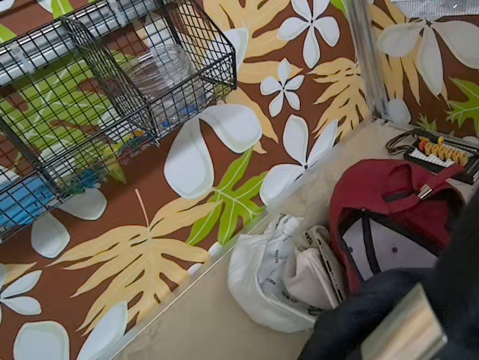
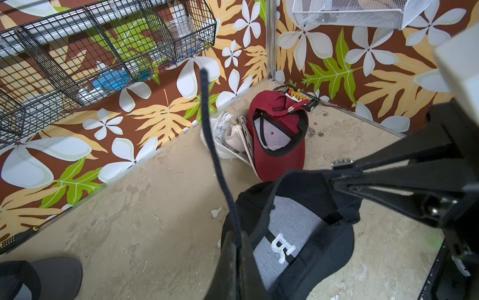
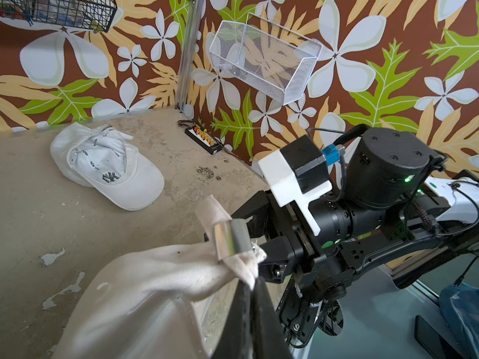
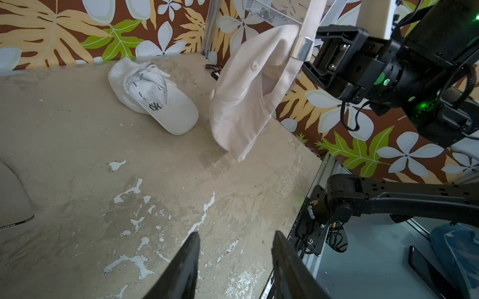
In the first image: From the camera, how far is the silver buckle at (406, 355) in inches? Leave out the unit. 3.1
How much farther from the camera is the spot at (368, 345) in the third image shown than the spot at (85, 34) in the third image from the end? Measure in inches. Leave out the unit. 2.4
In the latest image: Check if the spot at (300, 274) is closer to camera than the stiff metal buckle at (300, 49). Yes.
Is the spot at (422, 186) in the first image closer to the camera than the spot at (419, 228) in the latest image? Yes.
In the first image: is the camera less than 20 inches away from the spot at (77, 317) No.
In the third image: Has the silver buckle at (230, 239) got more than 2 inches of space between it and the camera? Yes.
